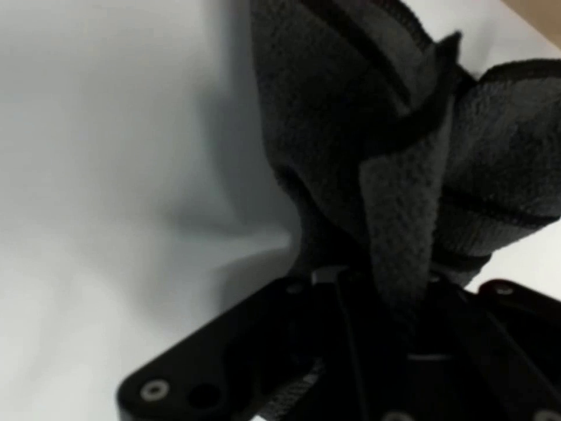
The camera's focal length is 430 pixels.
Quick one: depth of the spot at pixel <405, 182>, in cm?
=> It's 10.3 centimeters away.
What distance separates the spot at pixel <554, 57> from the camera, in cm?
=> Its depth is about 18.2 centimeters.
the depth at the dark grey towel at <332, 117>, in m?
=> About 0.140 meters.
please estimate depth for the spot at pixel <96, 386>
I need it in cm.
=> Approximately 16.7 centimeters.
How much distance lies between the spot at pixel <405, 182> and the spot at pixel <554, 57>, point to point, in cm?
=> The distance is about 13.2 centimeters.
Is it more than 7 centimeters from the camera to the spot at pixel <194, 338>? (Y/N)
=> Y
